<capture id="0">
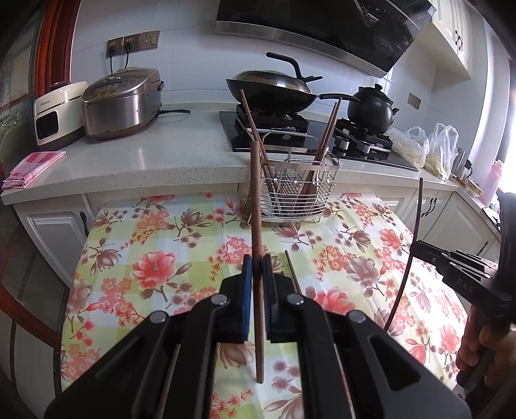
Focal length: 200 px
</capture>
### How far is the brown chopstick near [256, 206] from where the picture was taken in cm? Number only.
12.7

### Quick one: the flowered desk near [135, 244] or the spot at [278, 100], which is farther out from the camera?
spot at [278, 100]

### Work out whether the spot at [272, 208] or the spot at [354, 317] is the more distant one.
spot at [272, 208]

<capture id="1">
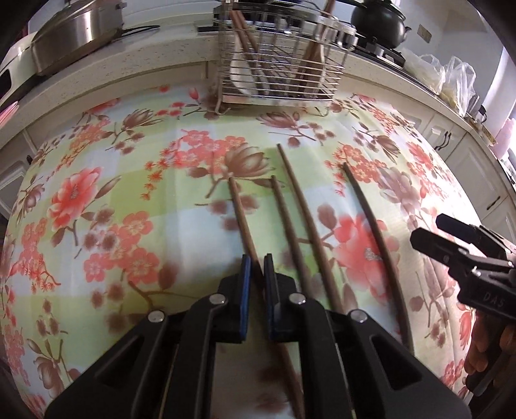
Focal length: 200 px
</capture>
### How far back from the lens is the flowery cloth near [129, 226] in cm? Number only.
13.7

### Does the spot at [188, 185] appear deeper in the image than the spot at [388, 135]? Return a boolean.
False

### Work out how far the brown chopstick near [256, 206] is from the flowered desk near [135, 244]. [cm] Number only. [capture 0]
30.3

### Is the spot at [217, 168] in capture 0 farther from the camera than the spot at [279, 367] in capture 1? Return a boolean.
True

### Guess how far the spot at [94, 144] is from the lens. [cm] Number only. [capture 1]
18.5

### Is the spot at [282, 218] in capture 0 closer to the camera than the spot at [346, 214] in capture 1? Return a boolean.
False

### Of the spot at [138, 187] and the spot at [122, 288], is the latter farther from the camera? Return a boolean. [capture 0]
False

